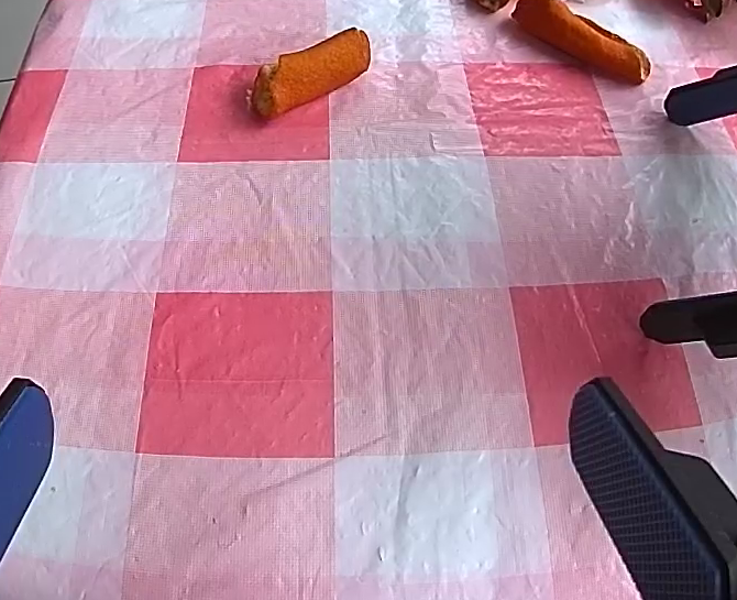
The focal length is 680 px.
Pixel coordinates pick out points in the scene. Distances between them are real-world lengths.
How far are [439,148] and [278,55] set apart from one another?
0.385 feet

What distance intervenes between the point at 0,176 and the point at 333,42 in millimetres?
207

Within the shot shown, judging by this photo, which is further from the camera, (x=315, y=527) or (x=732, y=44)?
(x=732, y=44)

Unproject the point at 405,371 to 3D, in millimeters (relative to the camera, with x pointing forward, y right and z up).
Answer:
(303, 17, -32)

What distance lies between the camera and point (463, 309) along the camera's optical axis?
31.8cm

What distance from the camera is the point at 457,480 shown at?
0.281 meters

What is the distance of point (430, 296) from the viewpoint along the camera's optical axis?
1.053ft

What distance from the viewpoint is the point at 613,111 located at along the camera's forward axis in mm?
381

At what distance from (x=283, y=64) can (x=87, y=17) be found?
166 mm

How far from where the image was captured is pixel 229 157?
353 mm

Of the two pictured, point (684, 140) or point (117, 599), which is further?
point (684, 140)

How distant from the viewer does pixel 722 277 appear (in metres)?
0.330

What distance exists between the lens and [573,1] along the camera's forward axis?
41.0 cm

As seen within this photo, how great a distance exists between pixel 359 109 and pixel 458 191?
3.01 inches

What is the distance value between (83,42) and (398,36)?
0.208m

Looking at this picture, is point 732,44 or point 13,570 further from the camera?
point 732,44

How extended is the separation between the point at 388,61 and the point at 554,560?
0.293m

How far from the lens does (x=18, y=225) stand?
326 mm

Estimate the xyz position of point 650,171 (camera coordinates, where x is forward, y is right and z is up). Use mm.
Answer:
(362, 163, 69)

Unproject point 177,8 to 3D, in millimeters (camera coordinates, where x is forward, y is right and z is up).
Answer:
(414, -128, 195)

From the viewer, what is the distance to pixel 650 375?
304mm
